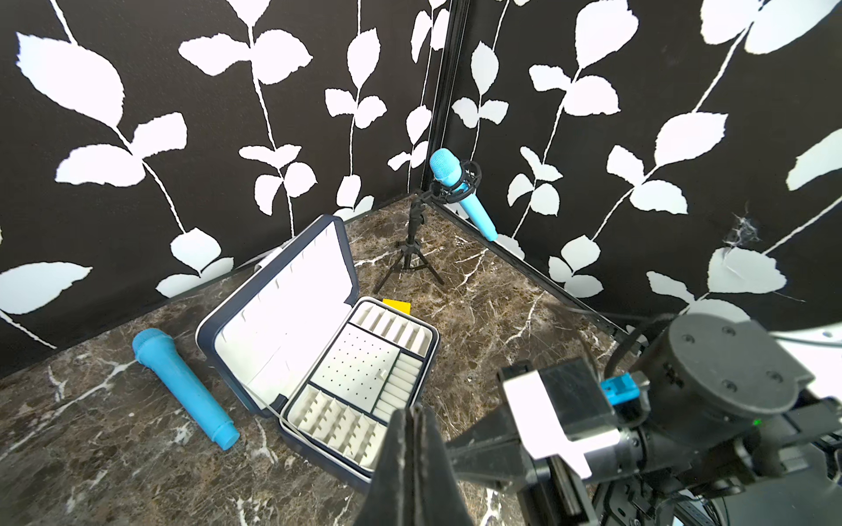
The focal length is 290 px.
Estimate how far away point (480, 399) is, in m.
0.512
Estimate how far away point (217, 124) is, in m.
0.485
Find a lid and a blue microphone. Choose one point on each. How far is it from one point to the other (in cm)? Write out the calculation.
Lid: at (264, 336), depth ≈ 35.9 cm
Blue microphone: at (445, 167), depth ≈ 49.1 cm
Gap in the image plane ≈ 32.9 cm
Depth gap = 49.1 - 35.9 = 13.2 cm
Total distance = sqrt(gap in the image plane^2 + depth gap^2) = sqrt(32.9^2 + 13.2^2) = 35.4 cm
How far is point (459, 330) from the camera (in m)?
0.604
